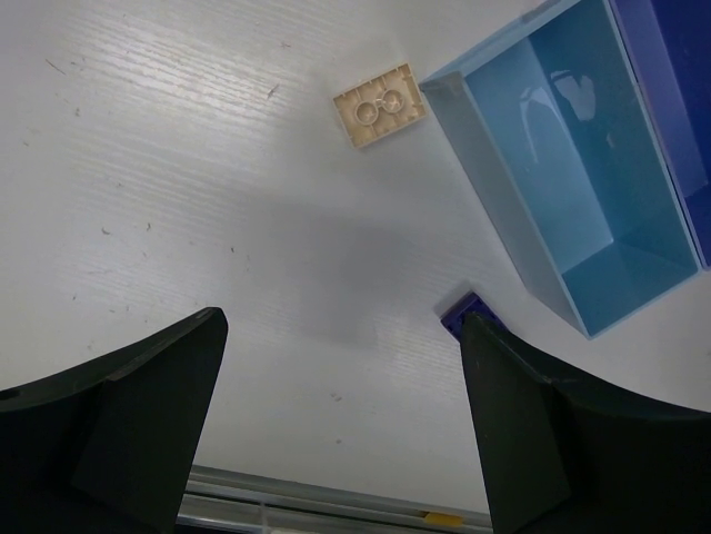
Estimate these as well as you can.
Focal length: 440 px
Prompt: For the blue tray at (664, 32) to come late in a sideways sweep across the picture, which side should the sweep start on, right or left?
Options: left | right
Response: left

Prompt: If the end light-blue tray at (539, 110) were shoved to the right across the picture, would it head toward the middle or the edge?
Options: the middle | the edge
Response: the edge

